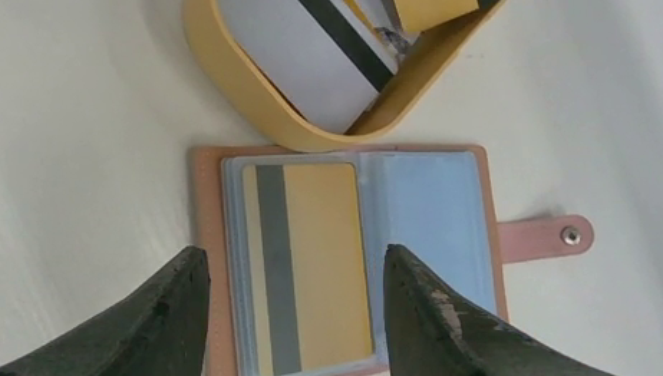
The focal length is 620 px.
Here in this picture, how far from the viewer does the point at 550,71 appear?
0.364 metres

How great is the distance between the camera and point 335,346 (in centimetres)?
26.4

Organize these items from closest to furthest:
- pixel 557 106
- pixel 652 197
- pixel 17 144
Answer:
pixel 17 144
pixel 557 106
pixel 652 197

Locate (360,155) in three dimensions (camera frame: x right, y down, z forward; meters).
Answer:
(0.013, -0.015, 0.285)

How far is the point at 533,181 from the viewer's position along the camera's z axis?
1.137 feet

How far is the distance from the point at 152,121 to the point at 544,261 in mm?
222

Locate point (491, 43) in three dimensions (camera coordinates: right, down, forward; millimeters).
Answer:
(87, -79, 344)

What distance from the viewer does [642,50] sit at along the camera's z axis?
0.409 meters

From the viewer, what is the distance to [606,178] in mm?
376

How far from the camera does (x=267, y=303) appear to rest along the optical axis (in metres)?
0.251

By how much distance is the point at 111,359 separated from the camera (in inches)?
3.15

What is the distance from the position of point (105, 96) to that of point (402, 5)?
0.134m

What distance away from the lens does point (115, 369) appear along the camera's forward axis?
0.076 metres

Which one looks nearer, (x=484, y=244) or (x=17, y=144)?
(x=17, y=144)

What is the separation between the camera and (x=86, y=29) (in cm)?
23.9

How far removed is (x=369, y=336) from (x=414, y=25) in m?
0.140

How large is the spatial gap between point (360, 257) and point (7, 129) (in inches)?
5.96

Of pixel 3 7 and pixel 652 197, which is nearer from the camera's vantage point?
pixel 3 7

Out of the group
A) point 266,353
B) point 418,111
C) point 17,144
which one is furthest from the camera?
point 418,111

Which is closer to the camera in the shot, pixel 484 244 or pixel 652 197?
pixel 484 244

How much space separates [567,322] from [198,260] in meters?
0.273

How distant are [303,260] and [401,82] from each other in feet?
0.301

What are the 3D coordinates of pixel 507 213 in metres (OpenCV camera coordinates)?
(0.093, 0.013, 0.334)
